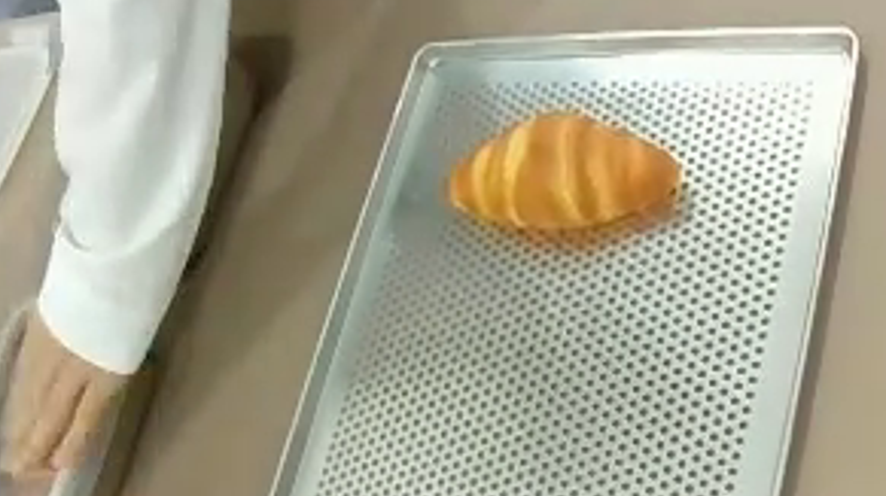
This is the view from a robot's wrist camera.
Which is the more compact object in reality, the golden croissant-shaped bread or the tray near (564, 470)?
The golden croissant-shaped bread.

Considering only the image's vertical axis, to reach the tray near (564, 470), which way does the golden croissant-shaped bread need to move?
Down.

